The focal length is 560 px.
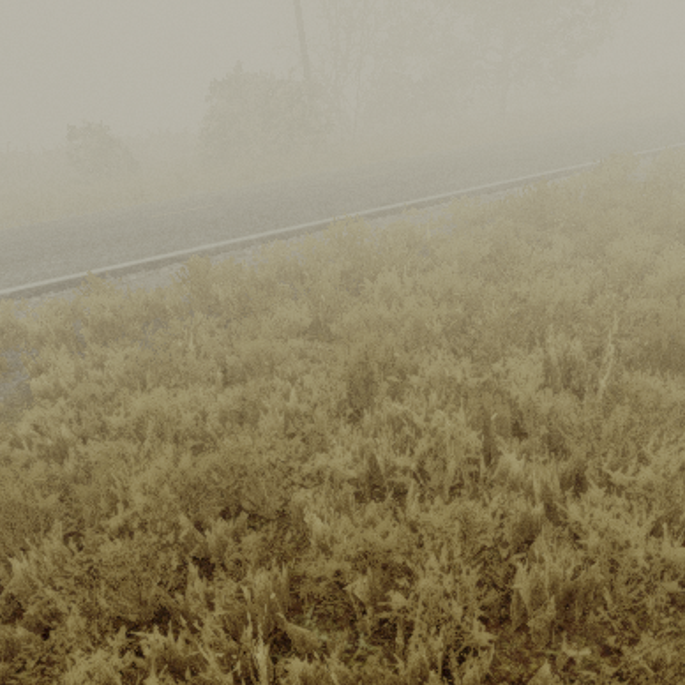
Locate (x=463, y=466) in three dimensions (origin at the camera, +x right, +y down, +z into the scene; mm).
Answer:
(786, 817, 3561)

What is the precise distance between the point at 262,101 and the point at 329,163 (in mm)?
4867

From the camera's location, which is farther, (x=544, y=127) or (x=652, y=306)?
(x=544, y=127)

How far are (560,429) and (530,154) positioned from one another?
14402 mm

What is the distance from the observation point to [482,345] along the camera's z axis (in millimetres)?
4887

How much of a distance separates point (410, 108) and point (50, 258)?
23.9 m

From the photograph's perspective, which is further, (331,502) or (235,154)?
(235,154)

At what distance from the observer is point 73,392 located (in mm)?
5050

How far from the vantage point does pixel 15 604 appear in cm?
320

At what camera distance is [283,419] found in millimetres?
4353

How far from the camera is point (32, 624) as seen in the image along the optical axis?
2916mm

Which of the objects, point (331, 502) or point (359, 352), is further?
point (359, 352)

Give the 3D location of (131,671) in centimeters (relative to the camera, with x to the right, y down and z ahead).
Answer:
(-98, 153, 247)

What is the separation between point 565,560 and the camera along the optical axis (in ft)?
8.85

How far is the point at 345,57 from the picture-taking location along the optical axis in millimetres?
25212

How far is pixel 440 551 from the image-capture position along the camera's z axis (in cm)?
265

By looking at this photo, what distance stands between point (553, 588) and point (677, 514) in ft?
2.72

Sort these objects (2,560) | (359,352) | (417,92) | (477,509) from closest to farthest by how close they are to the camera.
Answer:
(477,509), (2,560), (359,352), (417,92)

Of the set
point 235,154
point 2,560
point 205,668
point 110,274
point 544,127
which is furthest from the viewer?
point 544,127

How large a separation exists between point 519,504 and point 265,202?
11.5 m

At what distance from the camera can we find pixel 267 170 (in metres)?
20.5
